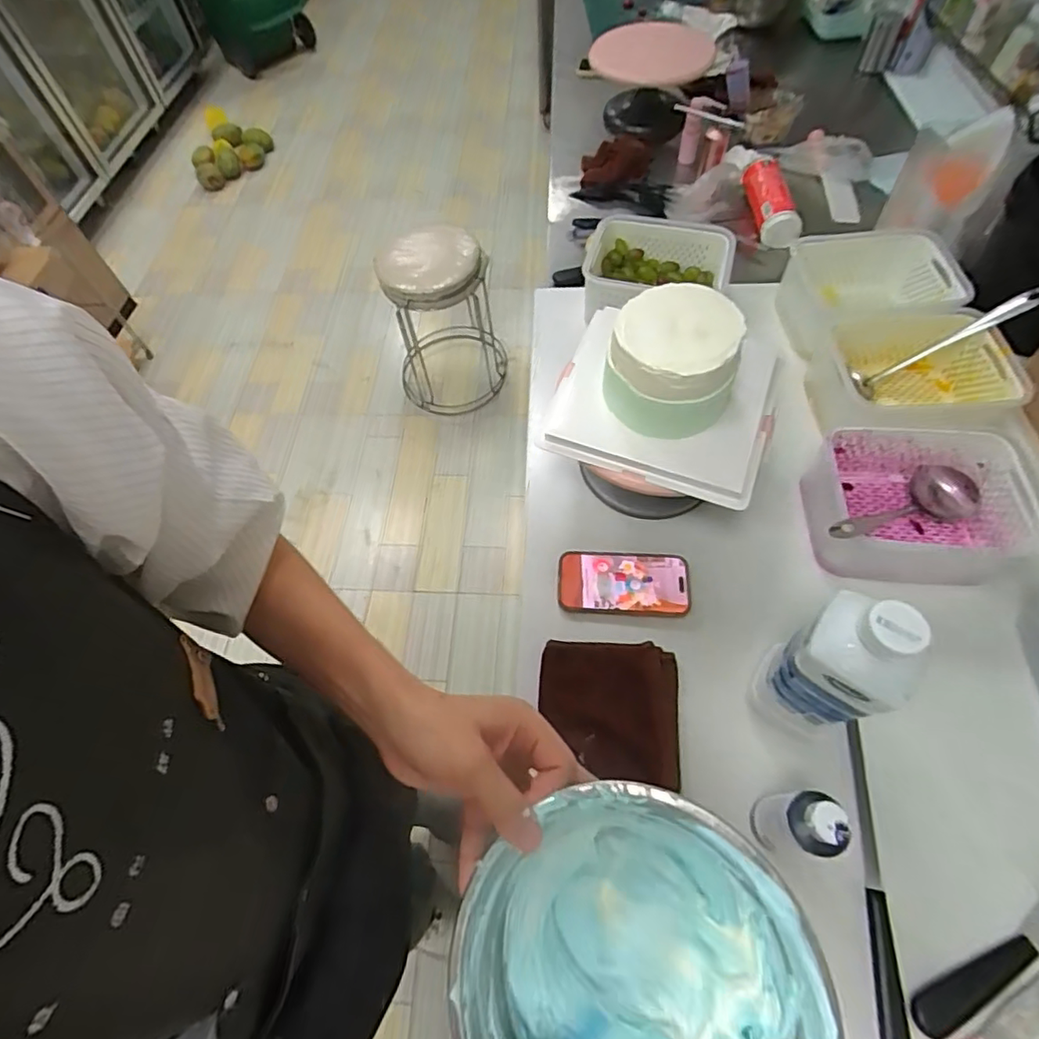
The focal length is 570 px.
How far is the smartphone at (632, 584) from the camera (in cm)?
68.0
